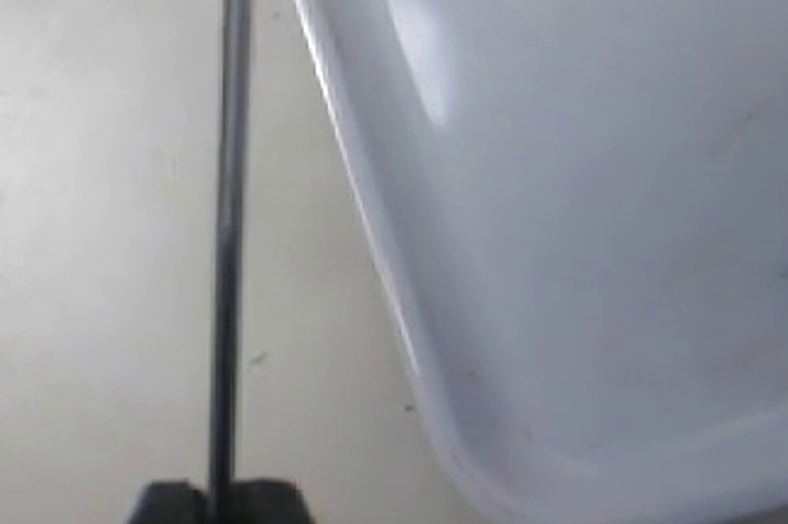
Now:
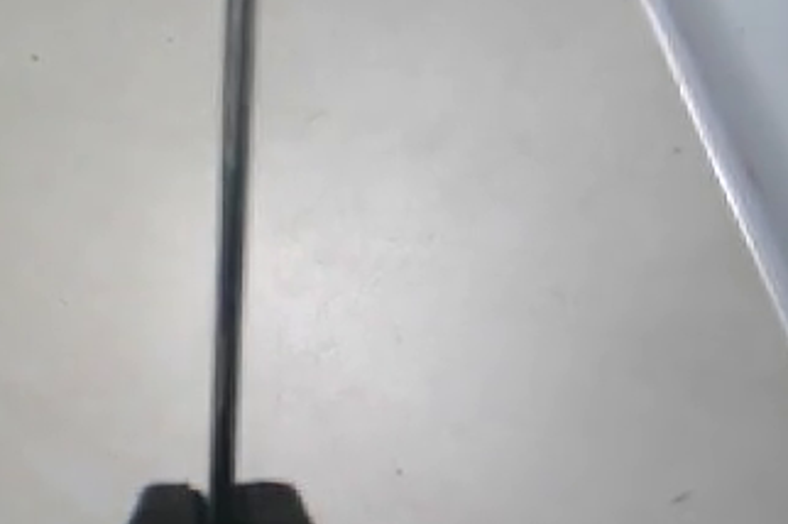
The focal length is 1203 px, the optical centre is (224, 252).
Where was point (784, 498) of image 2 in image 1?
[346, 362]
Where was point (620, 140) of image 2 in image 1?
[223, 2]
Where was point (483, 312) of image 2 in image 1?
[84, 174]
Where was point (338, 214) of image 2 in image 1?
out of view
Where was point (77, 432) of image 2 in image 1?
out of view
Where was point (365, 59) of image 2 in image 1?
out of view
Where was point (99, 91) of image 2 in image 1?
out of view
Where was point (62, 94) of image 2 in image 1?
out of view
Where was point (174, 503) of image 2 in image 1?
on the gripper
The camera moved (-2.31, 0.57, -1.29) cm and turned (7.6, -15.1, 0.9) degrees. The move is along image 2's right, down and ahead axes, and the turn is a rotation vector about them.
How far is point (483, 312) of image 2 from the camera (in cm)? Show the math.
Same point in image 1: (84, 174)
Lens distortion: small
Corrected for the turn = (84, 174) rotated by (-7.6, 15.1, -0.9) degrees = (403, 334)
Parallax in x = 403 - 483 = -80 px
Pixels from centre = 403 - 224 = 179 px
Depth = (focal length × move right - pixels from centre × move ahead) / parallax = (1203 × (-2.31) - 179 × (-1.29)) / (-80) = (-2778.93 - (-230.91)) / (-80) = -2548.02 / (-80) = 31.9 cm
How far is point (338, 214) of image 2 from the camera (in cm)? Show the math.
Same point in image 1: out of view, so can't triangulate
Estimated depth ≈ 37.6 cm
